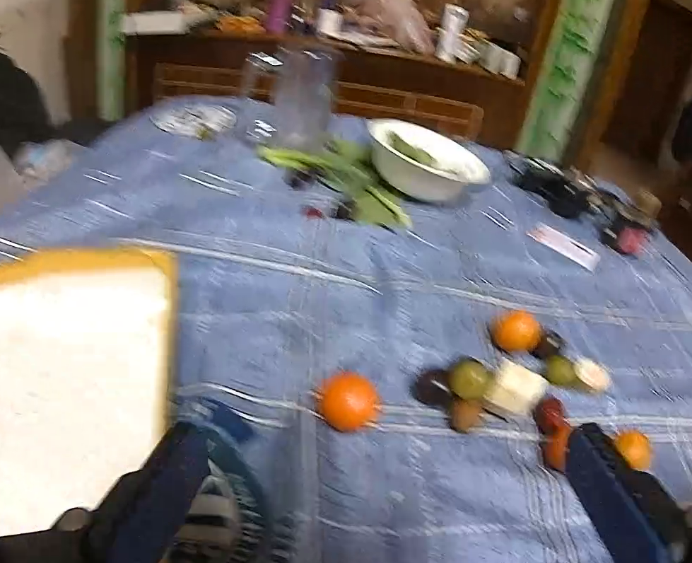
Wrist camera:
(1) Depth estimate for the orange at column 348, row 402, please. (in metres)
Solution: 0.238m.
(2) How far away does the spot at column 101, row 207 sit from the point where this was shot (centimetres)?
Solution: 39.0cm.
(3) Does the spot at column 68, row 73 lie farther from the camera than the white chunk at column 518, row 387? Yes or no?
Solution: Yes.
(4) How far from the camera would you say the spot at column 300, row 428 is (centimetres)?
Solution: 24.4cm.
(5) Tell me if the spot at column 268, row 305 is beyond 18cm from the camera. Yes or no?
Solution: Yes.
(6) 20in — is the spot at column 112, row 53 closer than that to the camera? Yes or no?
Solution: No.
